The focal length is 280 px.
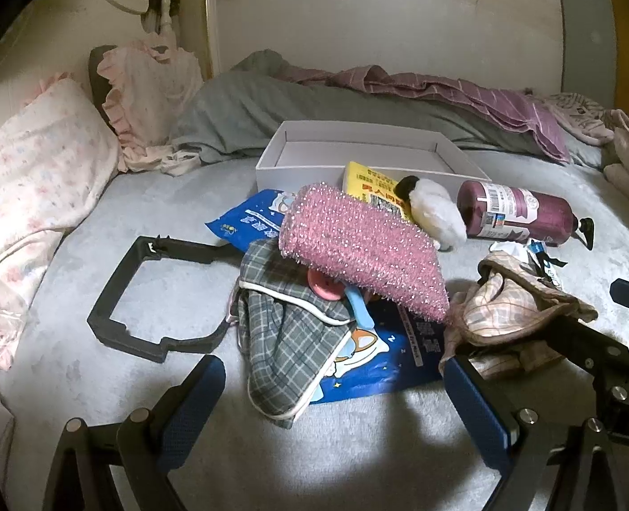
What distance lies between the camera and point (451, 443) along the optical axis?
0.10 m

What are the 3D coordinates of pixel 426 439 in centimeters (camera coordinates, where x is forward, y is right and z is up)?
(10.7, 5.5, -9.2)

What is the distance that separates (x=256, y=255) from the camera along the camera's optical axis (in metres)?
0.16

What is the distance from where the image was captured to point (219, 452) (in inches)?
4.30

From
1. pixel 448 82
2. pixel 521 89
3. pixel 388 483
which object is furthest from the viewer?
pixel 521 89

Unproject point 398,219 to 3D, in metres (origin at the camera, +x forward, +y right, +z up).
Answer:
(0.176, 0.055, 0.024)

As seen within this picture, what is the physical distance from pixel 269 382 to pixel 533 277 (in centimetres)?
15.6

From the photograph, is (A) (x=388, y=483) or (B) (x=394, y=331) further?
(B) (x=394, y=331)

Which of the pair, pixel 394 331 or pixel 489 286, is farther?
pixel 394 331

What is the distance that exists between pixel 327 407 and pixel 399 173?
0.23 metres

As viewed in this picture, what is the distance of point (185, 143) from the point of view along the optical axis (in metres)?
0.44

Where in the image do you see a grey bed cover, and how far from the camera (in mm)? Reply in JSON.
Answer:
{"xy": [104, 256], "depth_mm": 263}

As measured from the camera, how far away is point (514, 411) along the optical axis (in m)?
0.06

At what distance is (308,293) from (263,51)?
3.076 feet

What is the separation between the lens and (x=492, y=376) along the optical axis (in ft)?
0.38

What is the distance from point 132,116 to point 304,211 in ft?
2.39

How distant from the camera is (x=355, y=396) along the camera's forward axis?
0.13m

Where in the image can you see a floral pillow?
(28, 180)

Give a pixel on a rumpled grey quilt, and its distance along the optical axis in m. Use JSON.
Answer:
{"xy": [247, 113], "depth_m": 0.427}

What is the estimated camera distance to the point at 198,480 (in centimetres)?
9.5
